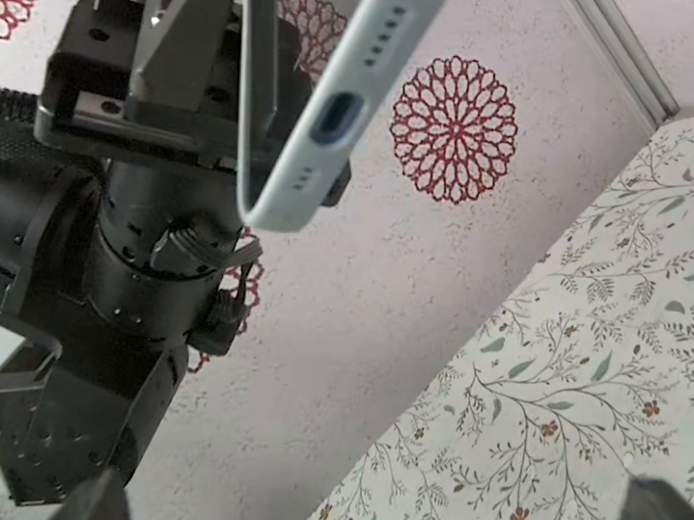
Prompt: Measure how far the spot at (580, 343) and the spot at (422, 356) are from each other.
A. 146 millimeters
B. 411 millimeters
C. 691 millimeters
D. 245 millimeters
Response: D.

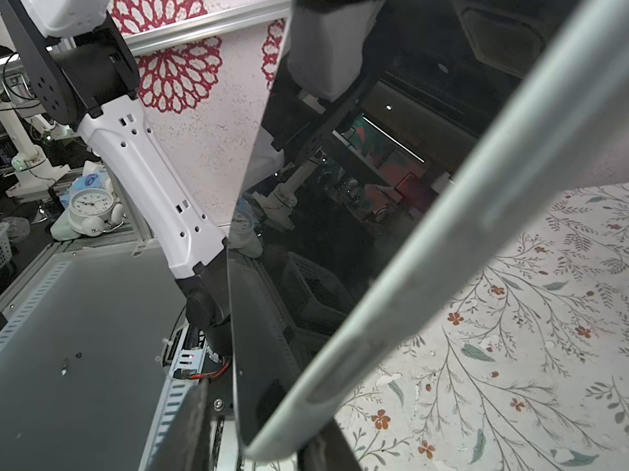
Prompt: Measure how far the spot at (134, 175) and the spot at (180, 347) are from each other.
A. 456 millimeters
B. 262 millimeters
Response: B.

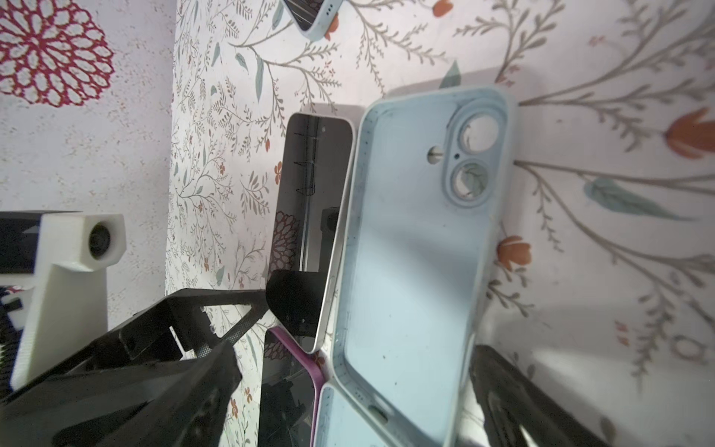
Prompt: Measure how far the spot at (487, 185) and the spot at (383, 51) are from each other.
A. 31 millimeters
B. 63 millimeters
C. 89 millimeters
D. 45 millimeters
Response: C.

